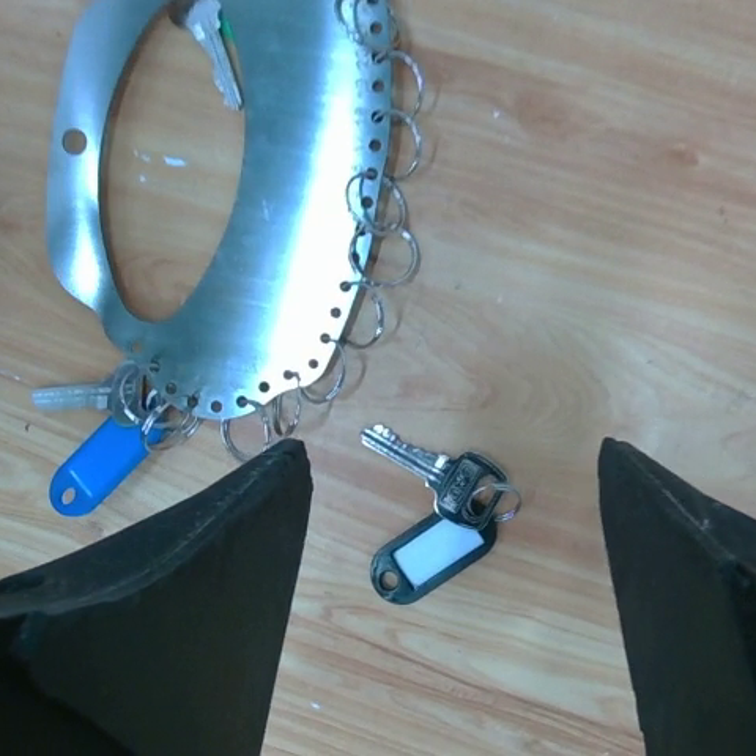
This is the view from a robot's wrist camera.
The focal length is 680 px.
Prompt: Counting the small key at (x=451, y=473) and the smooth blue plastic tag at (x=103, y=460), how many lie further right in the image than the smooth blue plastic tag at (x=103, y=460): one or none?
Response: one

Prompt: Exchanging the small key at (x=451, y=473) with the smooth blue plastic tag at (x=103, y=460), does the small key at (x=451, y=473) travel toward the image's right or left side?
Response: left

